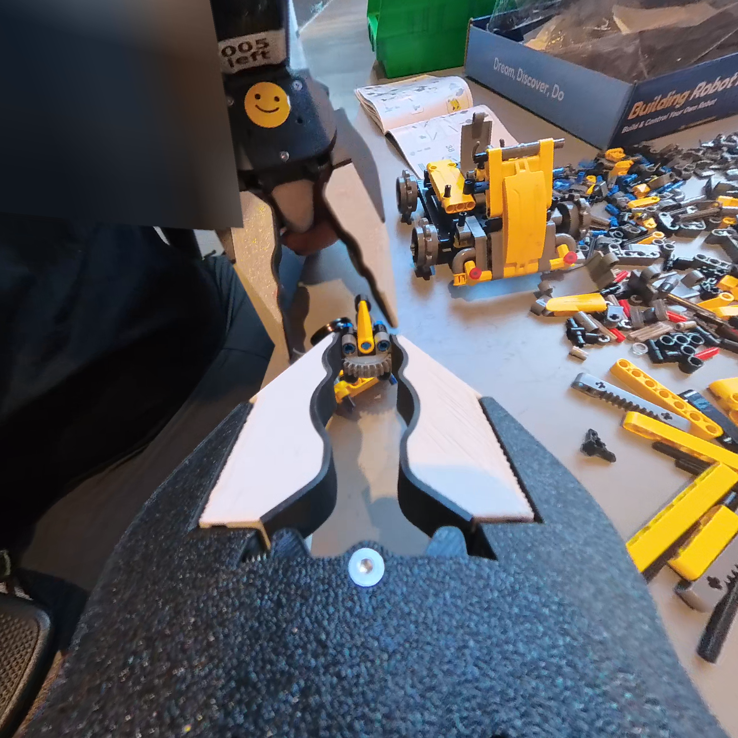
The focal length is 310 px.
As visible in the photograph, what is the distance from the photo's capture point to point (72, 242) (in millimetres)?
240

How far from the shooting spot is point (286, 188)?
198mm

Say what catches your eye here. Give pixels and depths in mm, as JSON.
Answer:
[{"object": "blue box", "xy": [599, 80], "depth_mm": 307}, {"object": "open booklet", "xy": [419, 108], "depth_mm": 410}, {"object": "partly built yellow vehicle", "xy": [499, 223], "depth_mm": 205}, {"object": "green bin", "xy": [419, 36], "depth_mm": 493}]

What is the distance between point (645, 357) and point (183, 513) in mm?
248

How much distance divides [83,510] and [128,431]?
0.229ft

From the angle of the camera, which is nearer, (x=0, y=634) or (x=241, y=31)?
(x=241, y=31)

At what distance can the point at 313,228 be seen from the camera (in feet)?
0.752

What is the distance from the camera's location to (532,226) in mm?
197

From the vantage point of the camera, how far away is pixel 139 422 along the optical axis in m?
0.295

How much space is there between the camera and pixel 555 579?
5.4cm

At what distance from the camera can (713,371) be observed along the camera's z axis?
0.181 metres

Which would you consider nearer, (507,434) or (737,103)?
(507,434)

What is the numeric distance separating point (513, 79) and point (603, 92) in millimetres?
155

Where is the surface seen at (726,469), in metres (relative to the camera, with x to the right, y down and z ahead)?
(0.165, 0.046, 0.143)

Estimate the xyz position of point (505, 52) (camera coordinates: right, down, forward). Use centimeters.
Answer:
(17.9, -41.5, 40.5)

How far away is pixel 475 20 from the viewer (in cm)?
45.1

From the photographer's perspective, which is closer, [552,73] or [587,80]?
[587,80]
